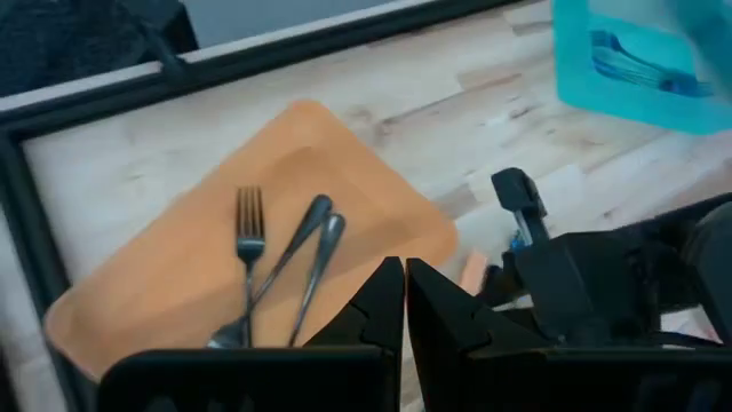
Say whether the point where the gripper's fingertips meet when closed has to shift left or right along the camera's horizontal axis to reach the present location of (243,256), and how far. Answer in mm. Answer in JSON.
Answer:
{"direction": "left", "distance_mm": 124}

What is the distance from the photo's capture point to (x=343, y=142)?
1.267 ft

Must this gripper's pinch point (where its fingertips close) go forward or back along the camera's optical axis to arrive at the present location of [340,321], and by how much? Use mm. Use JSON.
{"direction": "back", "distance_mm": 42}

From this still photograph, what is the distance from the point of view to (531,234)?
25.8cm

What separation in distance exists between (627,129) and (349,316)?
0.546m

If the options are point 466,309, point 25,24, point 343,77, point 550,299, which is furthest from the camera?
point 25,24

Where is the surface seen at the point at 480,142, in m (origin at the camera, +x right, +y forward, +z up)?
(0.127, 0.424, 0.077)

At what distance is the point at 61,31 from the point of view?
2.015 ft

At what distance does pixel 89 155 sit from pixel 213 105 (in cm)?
11.6

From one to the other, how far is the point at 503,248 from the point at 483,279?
0.148ft

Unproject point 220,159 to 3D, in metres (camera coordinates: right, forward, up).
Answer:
(-0.143, 0.354, 0.048)

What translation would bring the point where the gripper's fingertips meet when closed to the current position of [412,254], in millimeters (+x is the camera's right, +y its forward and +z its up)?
(32, 261, -26)

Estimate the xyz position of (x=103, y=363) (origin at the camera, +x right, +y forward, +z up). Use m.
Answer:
(-0.209, 0.287, -0.121)

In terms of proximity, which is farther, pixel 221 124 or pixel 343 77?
pixel 343 77

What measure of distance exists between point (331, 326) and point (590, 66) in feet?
1.538

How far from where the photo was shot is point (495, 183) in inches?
10.66

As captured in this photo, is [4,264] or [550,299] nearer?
[550,299]

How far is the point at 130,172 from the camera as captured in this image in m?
0.333

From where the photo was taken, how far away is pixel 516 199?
26.0 centimetres

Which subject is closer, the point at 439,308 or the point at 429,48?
the point at 439,308

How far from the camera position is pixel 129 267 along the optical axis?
31.2 centimetres

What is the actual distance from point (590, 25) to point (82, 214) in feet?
2.088

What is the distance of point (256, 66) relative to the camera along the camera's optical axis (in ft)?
1.244

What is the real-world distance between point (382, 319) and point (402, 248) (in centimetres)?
30.4

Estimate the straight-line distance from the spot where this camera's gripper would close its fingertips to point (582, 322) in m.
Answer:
0.130

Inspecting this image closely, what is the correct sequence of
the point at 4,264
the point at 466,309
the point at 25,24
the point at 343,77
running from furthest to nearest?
the point at 25,24 → the point at 343,77 → the point at 4,264 → the point at 466,309

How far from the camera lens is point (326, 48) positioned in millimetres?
406
